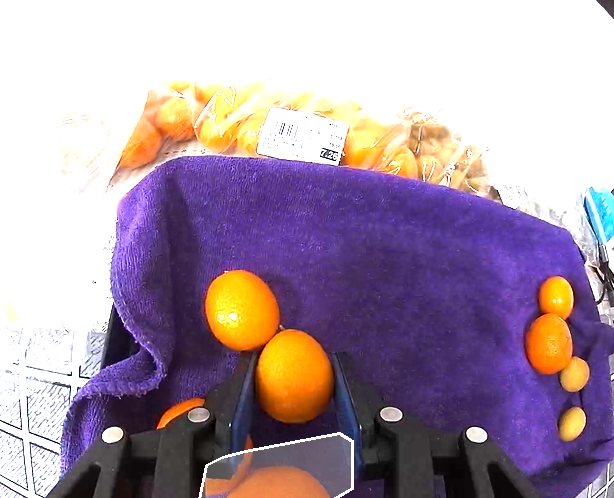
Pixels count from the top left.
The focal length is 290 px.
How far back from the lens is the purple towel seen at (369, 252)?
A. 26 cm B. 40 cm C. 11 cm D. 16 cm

D. 16 cm

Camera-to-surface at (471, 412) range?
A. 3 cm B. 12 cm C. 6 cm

B. 12 cm

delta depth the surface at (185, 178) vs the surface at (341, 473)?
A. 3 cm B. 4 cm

B. 4 cm

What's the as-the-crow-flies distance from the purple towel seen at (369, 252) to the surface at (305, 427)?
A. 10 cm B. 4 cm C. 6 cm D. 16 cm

A. 10 cm

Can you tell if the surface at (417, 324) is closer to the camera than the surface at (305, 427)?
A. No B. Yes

A. No

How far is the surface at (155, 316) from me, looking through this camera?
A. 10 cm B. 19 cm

A. 10 cm

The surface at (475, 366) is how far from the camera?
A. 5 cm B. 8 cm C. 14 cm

C. 14 cm

